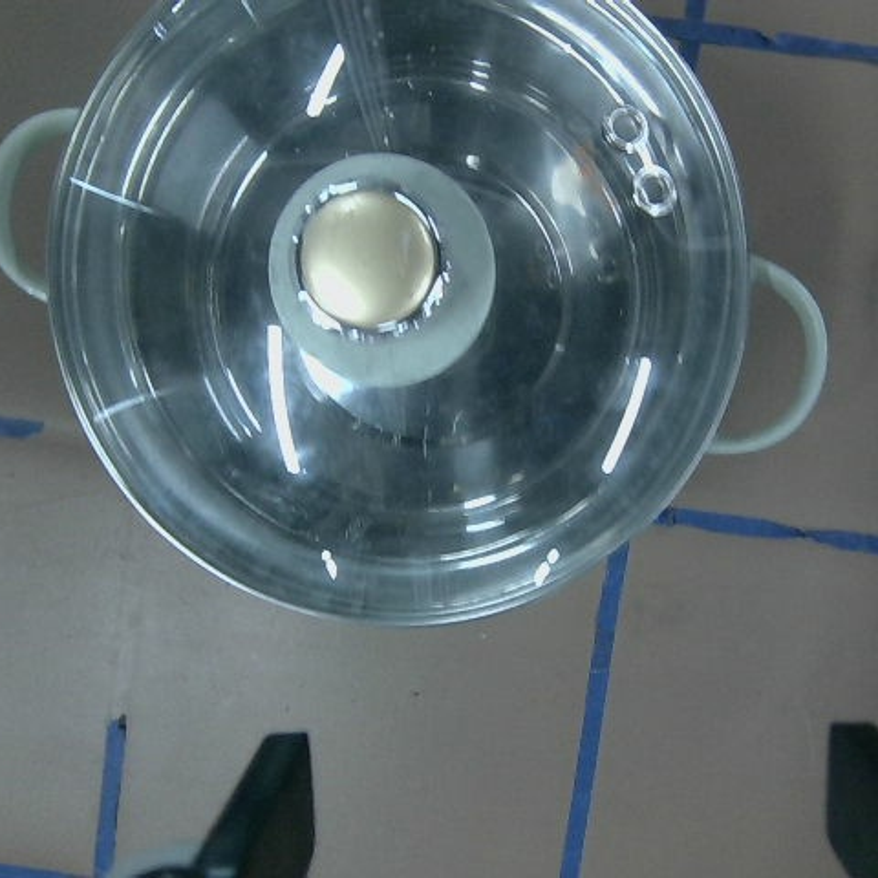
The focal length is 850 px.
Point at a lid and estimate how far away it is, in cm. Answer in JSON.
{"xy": [397, 264], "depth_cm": 23.5}
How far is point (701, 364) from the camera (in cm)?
30.5
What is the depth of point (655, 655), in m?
0.440
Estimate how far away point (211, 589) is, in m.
0.442
